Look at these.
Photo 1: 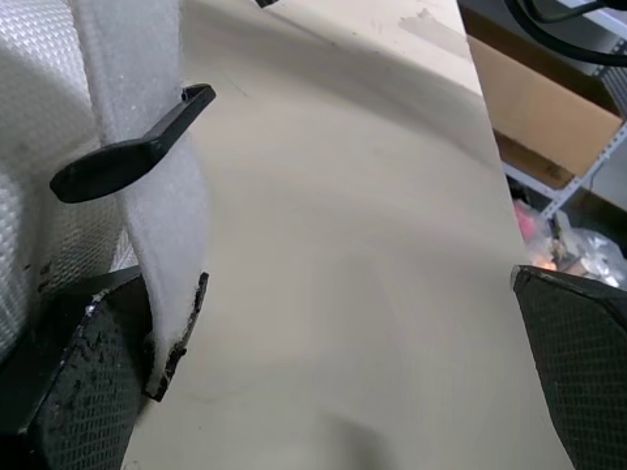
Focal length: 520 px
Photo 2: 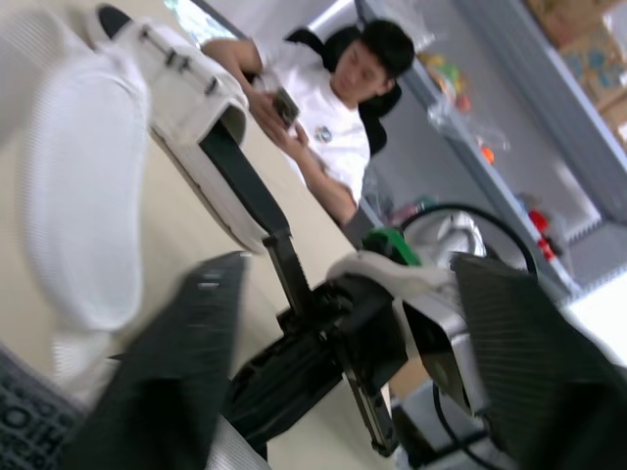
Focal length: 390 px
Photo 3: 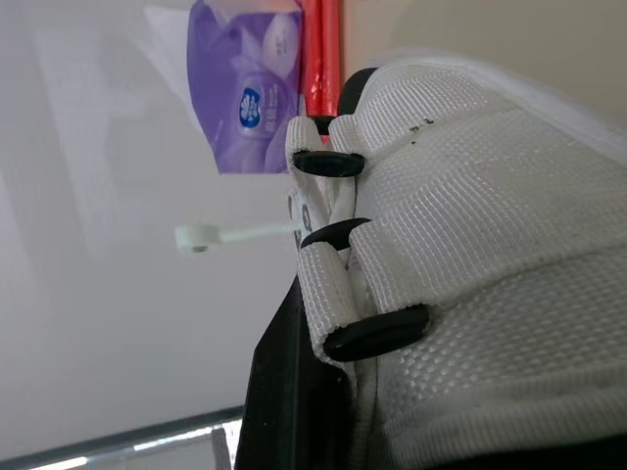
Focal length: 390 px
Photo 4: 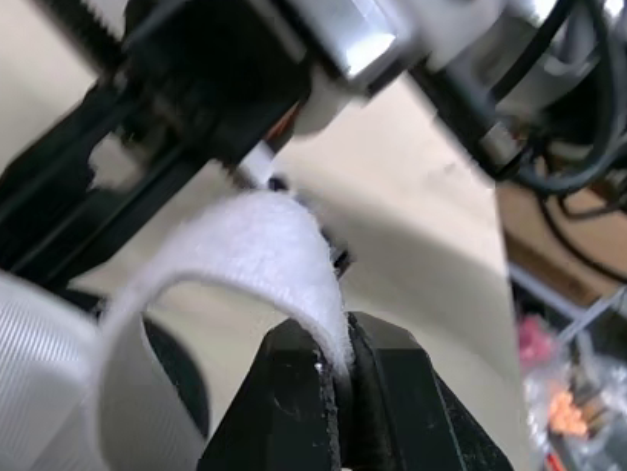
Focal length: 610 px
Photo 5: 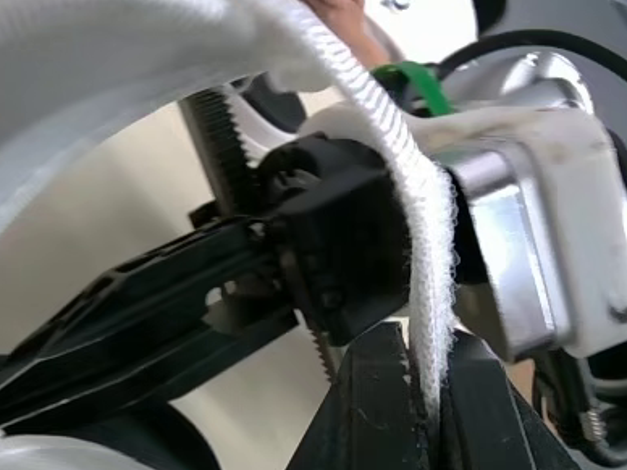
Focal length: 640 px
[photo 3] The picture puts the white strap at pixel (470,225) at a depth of 65 mm.
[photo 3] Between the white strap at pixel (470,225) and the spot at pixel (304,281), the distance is 30 mm.
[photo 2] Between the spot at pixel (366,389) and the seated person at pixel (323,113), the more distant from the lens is the seated person at pixel (323,113).
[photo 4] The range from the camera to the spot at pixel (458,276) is 322 mm.
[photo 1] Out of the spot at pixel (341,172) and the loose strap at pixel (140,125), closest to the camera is the loose strap at pixel (140,125).
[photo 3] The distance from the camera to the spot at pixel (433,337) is 61 mm.
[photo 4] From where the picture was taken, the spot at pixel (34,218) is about 129 mm away.
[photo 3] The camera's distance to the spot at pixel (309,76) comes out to 252 mm.
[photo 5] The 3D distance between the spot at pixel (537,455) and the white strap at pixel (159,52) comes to 70 mm.
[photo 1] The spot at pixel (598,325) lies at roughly 74 mm from the camera.
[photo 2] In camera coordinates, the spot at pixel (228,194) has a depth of 326 mm.
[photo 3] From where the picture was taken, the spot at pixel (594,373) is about 57 mm away.
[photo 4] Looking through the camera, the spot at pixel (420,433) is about 65 mm away.
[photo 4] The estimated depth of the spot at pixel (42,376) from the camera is 101 mm.
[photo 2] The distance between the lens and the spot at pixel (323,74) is 1172 mm.
